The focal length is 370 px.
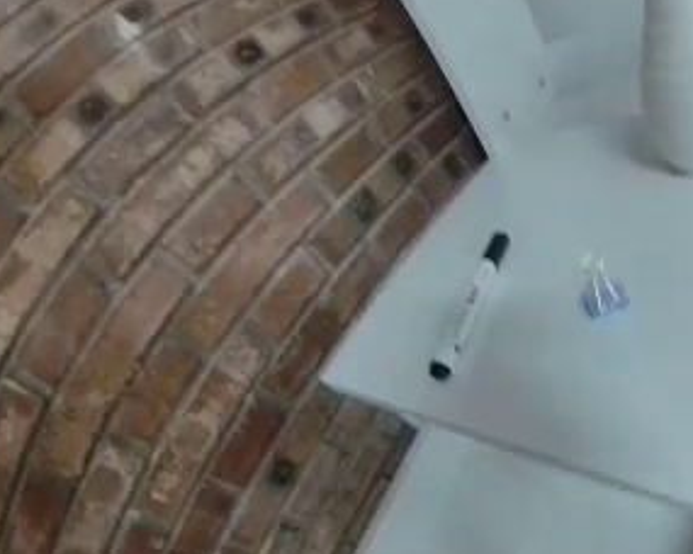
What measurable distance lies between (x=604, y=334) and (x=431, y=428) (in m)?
0.256

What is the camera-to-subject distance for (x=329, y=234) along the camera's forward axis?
520mm

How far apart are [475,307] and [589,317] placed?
8.7cm

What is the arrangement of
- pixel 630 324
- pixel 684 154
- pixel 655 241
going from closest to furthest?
1. pixel 630 324
2. pixel 655 241
3. pixel 684 154

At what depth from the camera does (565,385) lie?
0.551 feet

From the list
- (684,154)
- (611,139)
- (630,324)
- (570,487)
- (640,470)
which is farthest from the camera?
(611,139)

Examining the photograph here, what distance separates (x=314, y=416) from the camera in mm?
491

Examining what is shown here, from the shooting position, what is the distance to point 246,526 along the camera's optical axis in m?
0.423

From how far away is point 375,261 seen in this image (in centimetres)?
55.4

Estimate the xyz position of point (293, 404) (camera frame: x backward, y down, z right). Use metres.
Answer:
(-0.477, 0.157, -0.075)

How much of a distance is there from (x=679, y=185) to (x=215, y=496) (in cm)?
57.3

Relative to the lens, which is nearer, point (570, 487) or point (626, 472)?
point (626, 472)

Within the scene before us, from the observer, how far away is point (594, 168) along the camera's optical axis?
1.027ft

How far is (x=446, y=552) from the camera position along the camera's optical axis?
32.4cm

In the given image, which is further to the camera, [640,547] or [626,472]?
[640,547]

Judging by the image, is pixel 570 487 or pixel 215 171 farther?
pixel 215 171

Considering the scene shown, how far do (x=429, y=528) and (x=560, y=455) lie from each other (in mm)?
300

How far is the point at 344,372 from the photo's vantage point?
1.118 ft

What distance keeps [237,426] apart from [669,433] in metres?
0.445

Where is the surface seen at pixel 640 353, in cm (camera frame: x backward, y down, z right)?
(-14.7, 3.1, 14.9)

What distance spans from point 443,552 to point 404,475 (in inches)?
4.14

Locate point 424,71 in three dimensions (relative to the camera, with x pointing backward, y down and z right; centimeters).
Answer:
(-60.4, -33.6, 10.0)

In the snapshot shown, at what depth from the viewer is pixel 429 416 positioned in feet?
0.743
